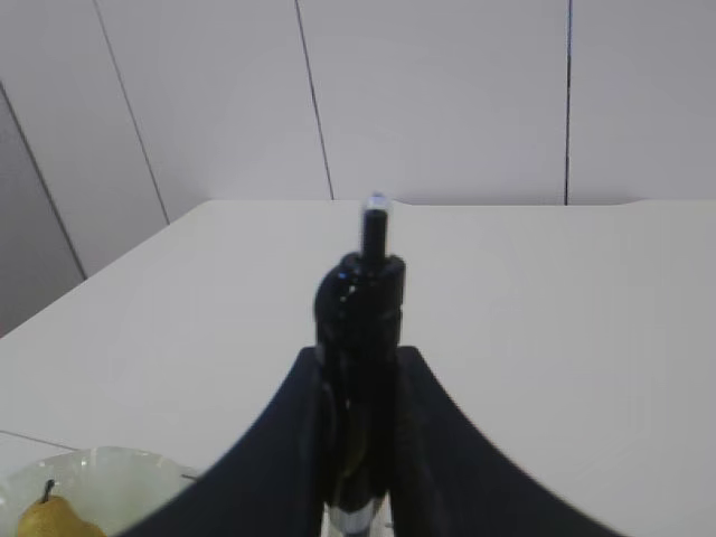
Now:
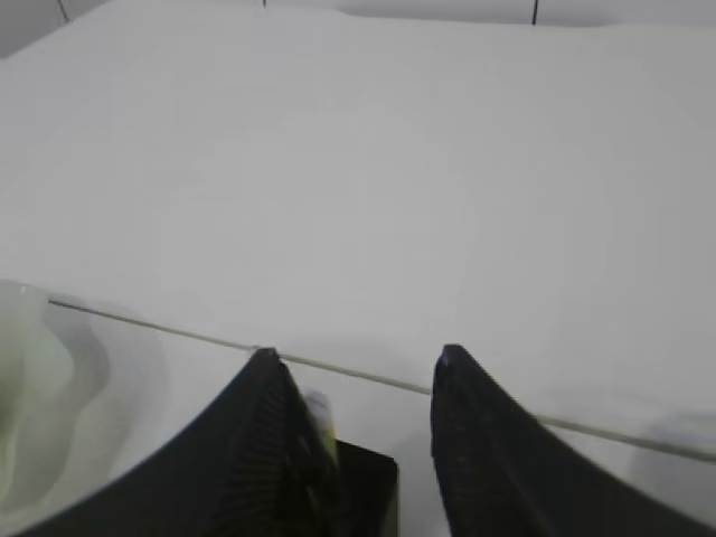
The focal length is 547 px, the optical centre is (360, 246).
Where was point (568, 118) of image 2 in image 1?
[604, 287]
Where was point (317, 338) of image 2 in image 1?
hidden
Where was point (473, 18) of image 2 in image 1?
[509, 202]
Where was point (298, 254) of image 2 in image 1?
hidden
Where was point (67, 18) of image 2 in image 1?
[169, 220]
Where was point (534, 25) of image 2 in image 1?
[564, 204]
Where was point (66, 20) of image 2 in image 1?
[168, 222]
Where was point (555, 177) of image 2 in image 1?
[599, 342]
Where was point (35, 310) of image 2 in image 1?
[169, 478]
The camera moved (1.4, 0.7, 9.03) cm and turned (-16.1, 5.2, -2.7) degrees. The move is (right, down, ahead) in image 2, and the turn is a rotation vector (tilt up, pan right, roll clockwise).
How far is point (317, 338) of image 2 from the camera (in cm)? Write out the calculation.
Match in image 1: hidden, so can't triangulate
Depth by eye ≈ 37.5 cm
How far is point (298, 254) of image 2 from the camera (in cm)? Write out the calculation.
Match in image 1: hidden, so can't triangulate
Depth by eye ≈ 44.0 cm
